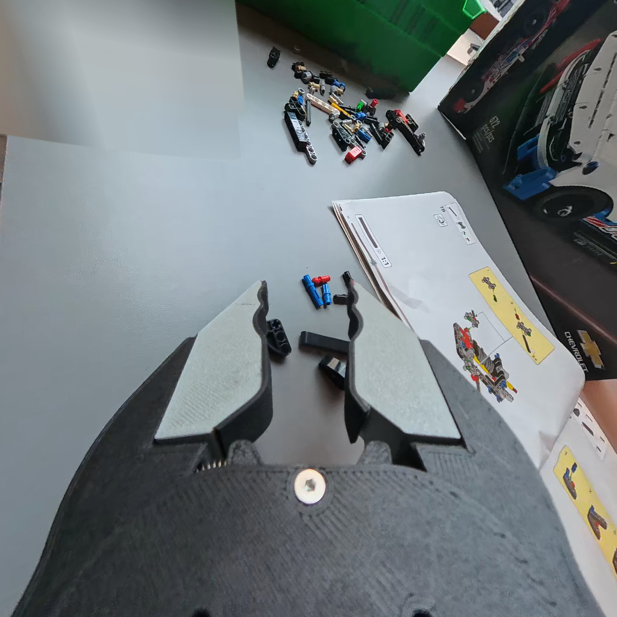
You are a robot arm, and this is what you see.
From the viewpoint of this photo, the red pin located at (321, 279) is 0.19 m away.
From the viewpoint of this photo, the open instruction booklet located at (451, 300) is 0.24 m away.
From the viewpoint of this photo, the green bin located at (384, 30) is 0.31 m away.
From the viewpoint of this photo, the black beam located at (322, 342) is 0.17 m away.
